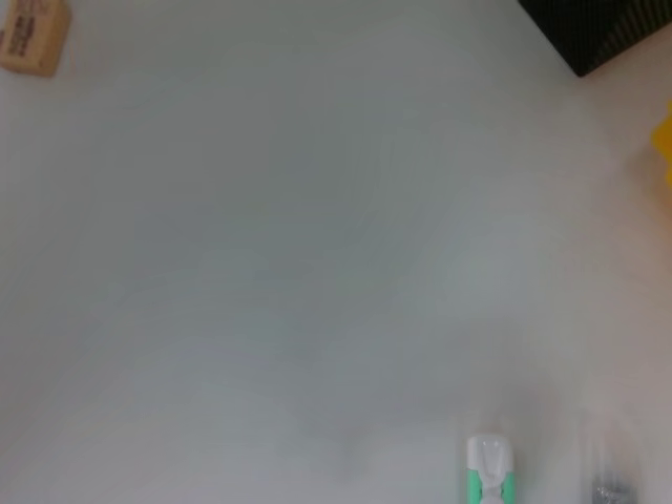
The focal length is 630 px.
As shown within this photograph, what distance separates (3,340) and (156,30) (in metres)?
0.138

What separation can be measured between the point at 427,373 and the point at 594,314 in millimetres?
63

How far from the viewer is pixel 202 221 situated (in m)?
0.249

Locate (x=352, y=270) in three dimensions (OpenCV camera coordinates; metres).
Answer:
(0.004, 0.006, 0.240)

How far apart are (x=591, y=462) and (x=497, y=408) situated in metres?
0.036

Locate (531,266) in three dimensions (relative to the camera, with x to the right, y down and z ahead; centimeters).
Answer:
(7.0, 0.5, 23.5)

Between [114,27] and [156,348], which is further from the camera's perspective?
[114,27]

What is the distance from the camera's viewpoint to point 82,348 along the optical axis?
0.243 meters

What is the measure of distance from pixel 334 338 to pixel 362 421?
0.031 meters

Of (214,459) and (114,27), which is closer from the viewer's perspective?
(214,459)

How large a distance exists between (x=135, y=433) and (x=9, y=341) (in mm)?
62

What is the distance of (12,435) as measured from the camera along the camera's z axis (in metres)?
0.239

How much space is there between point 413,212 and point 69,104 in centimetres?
14.7

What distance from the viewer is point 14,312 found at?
0.248 meters

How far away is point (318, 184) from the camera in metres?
0.248

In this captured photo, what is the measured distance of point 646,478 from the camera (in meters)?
0.219

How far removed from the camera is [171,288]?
245 mm

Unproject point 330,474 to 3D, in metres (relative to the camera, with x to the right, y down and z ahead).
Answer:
(-0.005, 0.078, 0.227)

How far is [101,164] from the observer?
0.842ft

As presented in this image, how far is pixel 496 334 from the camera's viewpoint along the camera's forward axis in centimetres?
23.1
